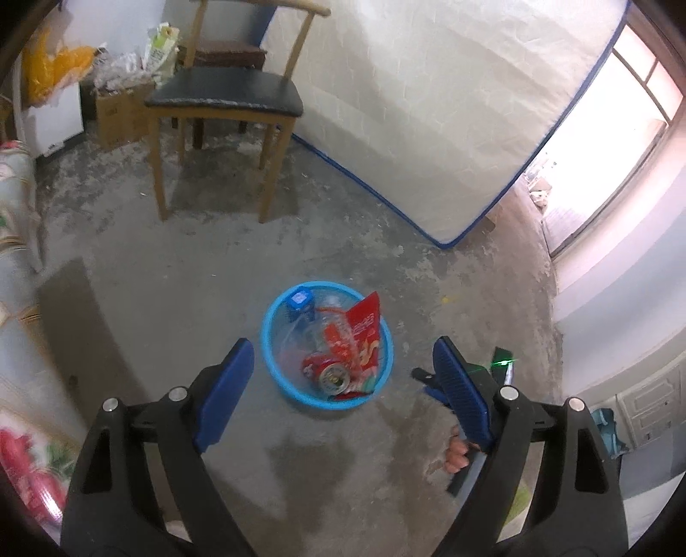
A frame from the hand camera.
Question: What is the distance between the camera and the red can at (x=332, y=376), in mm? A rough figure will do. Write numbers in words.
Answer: four hundred thirty millimetres

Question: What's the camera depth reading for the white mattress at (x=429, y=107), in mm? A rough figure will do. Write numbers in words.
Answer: eight hundred forty-three millimetres

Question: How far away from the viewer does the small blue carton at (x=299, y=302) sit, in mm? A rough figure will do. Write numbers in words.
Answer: four hundred sixty-seven millimetres

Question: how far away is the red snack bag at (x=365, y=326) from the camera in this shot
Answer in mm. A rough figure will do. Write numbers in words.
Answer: four hundred ninety-five millimetres

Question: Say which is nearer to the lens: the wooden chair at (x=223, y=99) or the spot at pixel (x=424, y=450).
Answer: the wooden chair at (x=223, y=99)

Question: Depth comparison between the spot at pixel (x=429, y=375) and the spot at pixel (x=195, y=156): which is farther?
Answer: the spot at pixel (x=195, y=156)

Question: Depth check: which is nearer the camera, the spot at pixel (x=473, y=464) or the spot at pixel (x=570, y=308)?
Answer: the spot at pixel (x=473, y=464)

